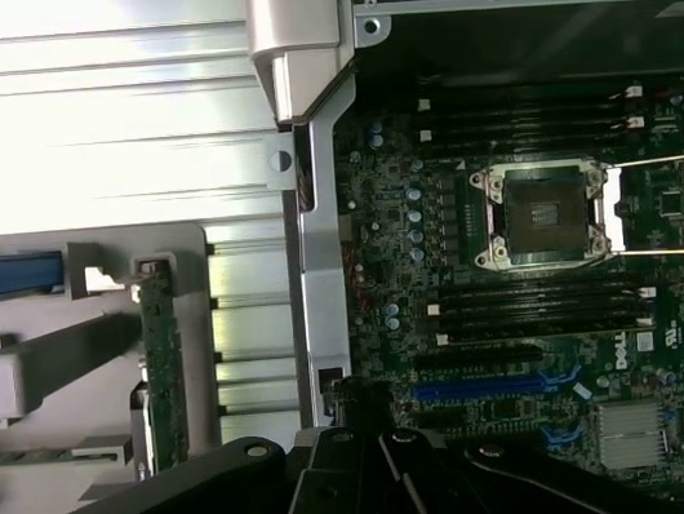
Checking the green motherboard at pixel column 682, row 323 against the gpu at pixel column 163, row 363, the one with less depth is the gpu.
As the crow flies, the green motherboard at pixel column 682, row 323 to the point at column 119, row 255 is 40.5cm.
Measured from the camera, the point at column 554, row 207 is 35.3cm away.
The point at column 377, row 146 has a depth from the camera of 34.3cm.
